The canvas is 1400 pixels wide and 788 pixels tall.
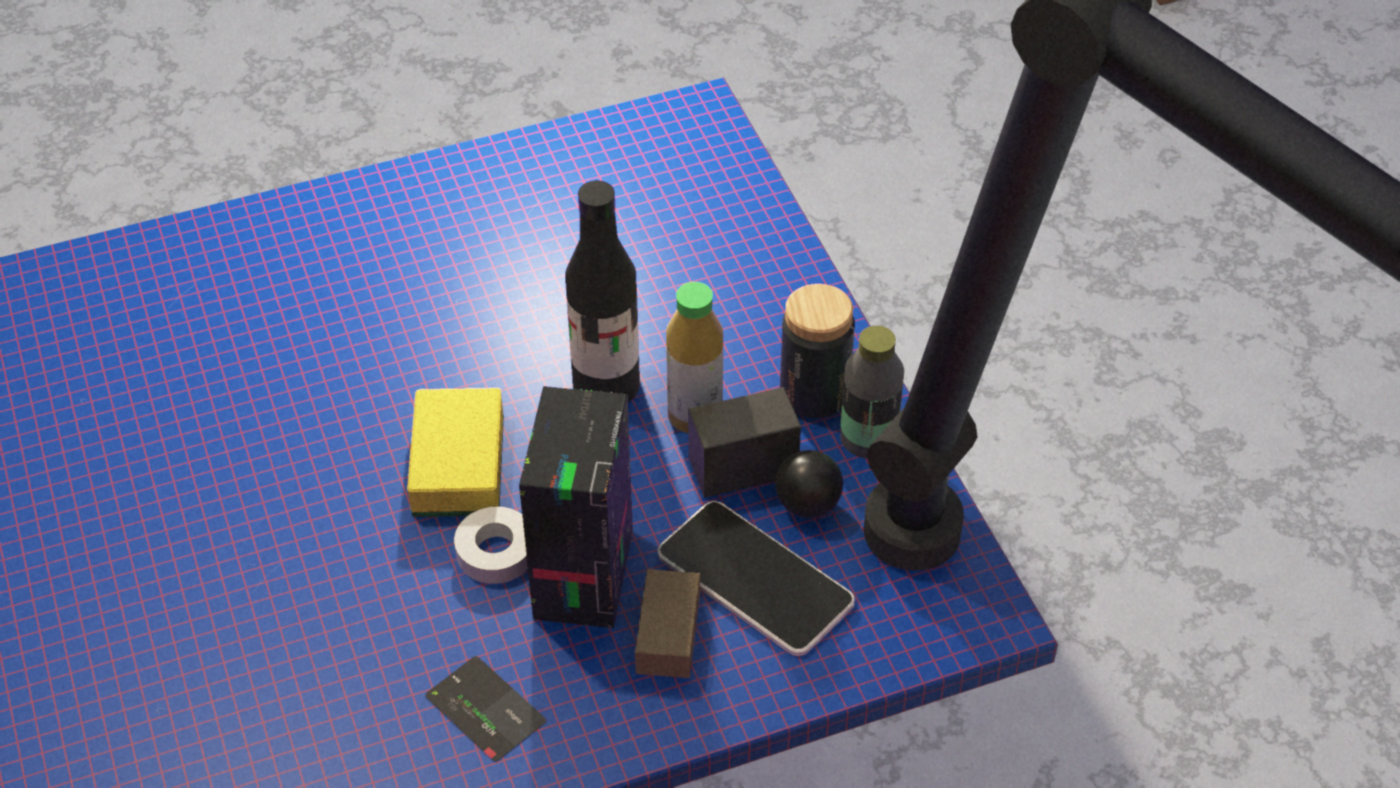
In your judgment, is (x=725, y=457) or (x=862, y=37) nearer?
(x=725, y=457)

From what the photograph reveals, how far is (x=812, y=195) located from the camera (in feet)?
10.488

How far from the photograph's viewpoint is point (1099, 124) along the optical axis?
3300mm

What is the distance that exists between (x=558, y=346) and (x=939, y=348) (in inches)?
18.35

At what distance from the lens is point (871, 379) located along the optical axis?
1771mm

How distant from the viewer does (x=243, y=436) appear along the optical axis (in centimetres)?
185.8

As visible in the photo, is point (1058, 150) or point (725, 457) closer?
point (1058, 150)

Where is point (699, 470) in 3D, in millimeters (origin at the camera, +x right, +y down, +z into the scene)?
(0, 64, 1802)

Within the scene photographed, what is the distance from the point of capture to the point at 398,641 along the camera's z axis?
1715 mm

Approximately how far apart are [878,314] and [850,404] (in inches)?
49.04

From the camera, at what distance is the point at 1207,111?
1.269m

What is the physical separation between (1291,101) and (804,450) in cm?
183.3

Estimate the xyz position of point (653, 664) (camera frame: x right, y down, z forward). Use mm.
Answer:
(-36, 212, 1681)

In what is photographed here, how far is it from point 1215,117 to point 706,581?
2.117 feet

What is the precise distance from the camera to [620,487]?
5.491 feet

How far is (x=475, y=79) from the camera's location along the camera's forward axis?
11.067ft

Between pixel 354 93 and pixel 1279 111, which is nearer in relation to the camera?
pixel 1279 111
